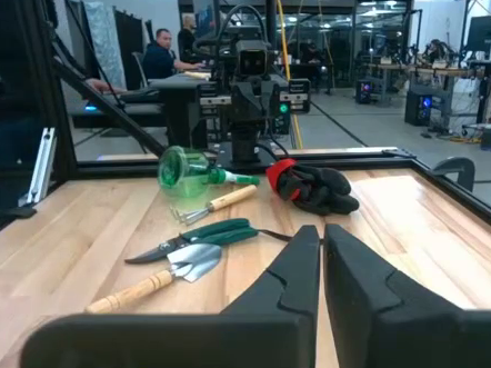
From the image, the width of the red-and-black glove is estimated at 2.8 inches.
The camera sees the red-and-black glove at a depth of 22.9 inches.
